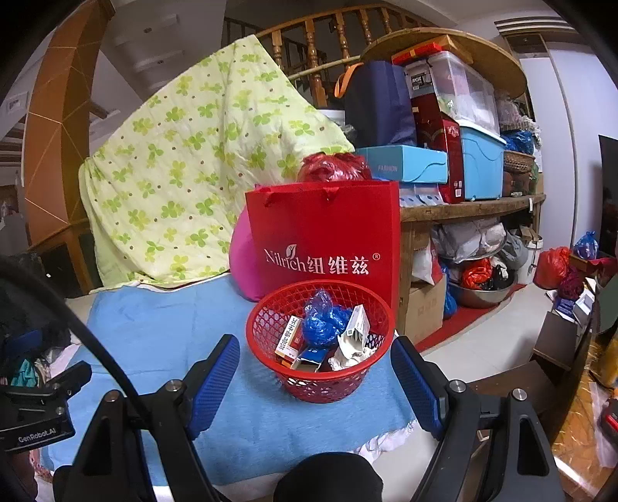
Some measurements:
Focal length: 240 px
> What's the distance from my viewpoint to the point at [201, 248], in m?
1.077 m
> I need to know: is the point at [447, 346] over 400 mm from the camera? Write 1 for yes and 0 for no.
1
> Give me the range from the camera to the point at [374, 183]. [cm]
44.7 cm
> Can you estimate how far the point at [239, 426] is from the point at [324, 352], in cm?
19.9 cm
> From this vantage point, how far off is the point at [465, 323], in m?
1.069 m
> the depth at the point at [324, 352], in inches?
14.8 in
